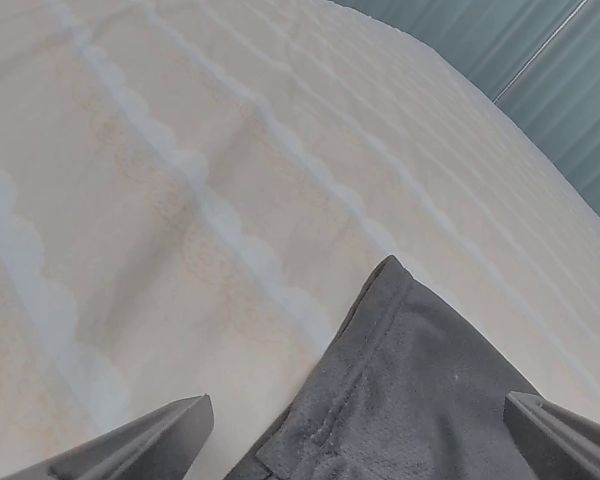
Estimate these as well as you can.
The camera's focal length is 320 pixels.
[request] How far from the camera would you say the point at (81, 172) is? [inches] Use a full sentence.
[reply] The point at (81, 172) sits 4.8 in from the camera.
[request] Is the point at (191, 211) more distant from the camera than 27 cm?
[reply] no
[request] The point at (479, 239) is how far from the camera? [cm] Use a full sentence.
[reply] The point at (479, 239) appears at a camera distance of 23.7 cm.
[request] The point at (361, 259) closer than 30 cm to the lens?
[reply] yes
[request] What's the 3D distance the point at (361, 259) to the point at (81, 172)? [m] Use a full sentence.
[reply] The Euclidean distance from the point at (361, 259) to the point at (81, 172) measures 0.137 m.
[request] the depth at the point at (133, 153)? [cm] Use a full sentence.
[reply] Along the camera's viewing axis, the point at (133, 153) is 14.0 cm out.
